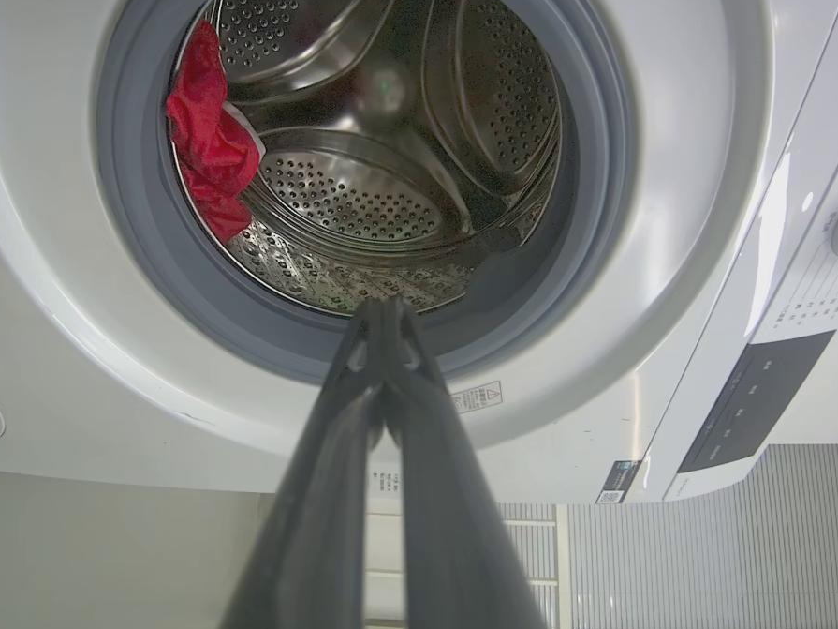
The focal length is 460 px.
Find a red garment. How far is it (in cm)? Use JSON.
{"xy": [213, 141], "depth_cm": 38.9}
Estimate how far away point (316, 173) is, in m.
0.709
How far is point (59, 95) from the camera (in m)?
0.283
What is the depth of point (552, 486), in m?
0.434
